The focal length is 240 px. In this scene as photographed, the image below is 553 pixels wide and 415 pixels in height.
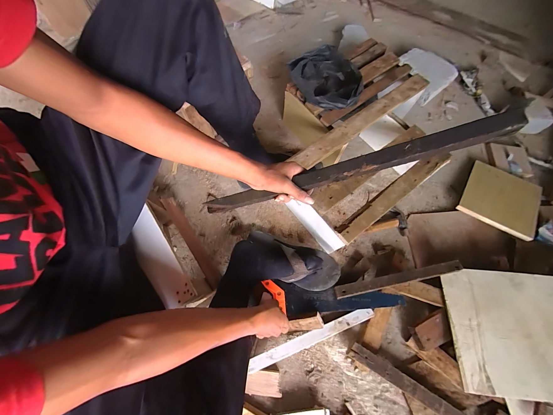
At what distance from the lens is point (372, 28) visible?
1084 millimetres

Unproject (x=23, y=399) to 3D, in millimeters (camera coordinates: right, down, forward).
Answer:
(-212, 160, 198)

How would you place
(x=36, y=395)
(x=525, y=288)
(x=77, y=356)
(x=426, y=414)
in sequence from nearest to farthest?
(x=36, y=395) → (x=77, y=356) → (x=426, y=414) → (x=525, y=288)

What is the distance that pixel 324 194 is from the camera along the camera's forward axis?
1.859 feet

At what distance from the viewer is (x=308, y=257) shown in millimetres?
585

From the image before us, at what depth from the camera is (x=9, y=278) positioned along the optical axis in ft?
0.746

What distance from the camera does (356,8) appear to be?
1.102 metres

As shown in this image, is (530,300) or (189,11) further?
(530,300)

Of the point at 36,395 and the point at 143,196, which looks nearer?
the point at 36,395

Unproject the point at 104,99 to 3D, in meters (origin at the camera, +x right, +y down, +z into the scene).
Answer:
(-0.221, -0.139, 0.305)

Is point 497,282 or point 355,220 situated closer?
point 355,220

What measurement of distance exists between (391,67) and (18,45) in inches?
33.58

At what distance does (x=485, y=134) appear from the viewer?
13.28 inches

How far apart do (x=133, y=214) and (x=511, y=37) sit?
1643mm

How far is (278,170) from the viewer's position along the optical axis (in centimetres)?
44.2

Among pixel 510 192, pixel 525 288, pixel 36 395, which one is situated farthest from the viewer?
pixel 510 192

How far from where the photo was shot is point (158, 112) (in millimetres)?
349

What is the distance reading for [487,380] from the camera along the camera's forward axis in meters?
0.515

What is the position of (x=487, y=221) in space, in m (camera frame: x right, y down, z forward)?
(0.627, 0.042, 0.703)

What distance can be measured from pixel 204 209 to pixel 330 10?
1.078 meters

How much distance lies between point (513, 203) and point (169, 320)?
3.155ft

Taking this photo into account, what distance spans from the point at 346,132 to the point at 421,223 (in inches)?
14.64

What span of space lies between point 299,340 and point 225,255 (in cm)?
30.9
